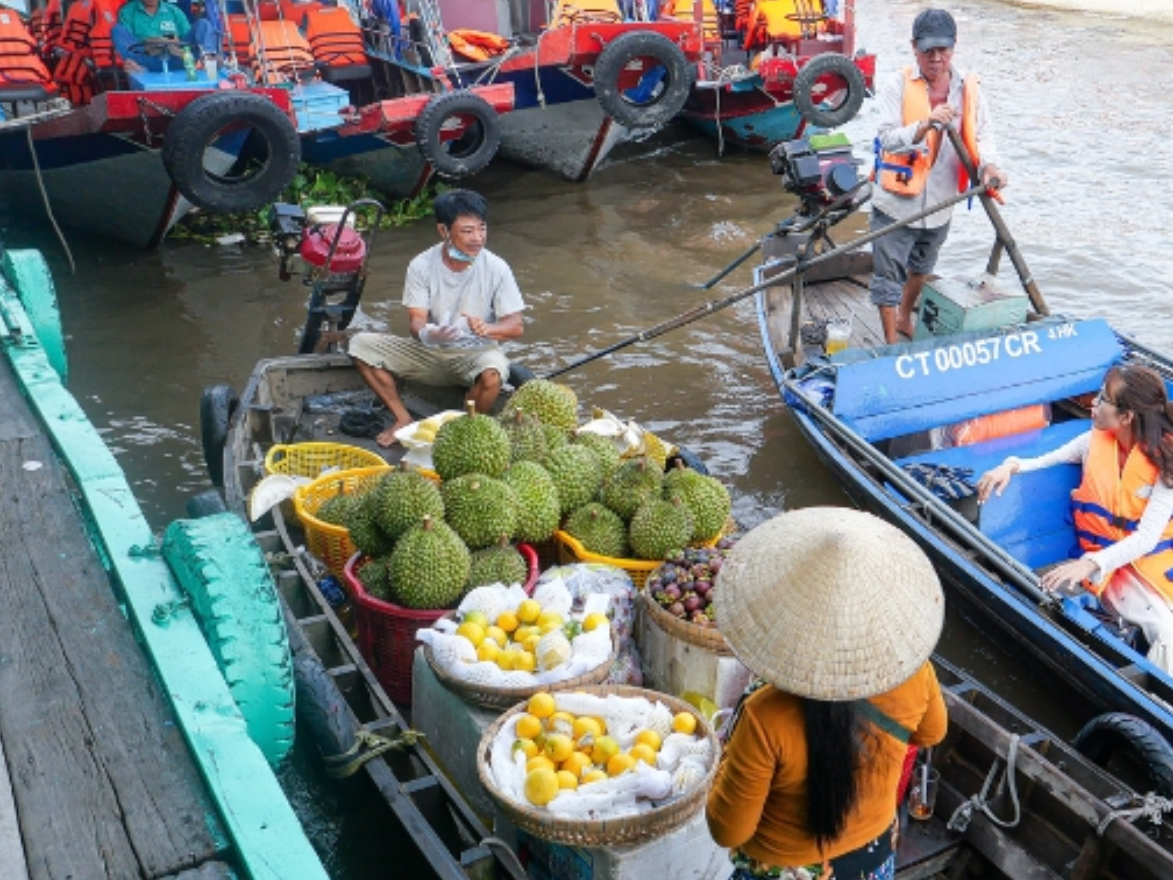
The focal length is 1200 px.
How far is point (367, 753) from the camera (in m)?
3.586
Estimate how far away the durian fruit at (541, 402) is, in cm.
504.7
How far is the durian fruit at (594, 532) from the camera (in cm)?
434.4
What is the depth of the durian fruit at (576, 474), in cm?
452.7
